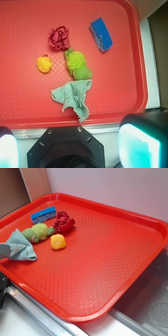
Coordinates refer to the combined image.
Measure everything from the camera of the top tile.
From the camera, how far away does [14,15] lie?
286mm

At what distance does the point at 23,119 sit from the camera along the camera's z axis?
26.7 cm

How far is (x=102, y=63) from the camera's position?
31.5 centimetres

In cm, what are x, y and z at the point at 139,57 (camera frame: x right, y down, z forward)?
(12.6, -6.0, 32.3)

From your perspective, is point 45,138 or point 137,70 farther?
point 137,70

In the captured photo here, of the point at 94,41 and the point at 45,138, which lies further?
the point at 94,41

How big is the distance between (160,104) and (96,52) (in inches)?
7.75

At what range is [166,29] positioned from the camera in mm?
309

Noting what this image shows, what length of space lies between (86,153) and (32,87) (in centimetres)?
16.3

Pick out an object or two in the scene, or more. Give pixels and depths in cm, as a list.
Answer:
- blue cloth [72,95]: 26.7 cm
- bright blue sponge [101,34]: 29.9 cm
- dark red fabric ball [58,37]: 26.3 cm
- green plush toy [77,63]: 27.6 cm
- yellow toy [43,63]: 26.6 cm

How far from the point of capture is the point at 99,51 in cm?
31.7

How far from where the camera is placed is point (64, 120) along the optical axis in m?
0.27

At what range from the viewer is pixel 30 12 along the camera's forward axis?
29.4 cm

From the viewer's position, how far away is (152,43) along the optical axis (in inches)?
13.87

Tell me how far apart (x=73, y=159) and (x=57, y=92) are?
12.8 cm

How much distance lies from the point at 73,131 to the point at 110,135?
0.282ft

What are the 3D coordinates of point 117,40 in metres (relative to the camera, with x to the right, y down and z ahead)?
(0.078, -0.100, 0.329)
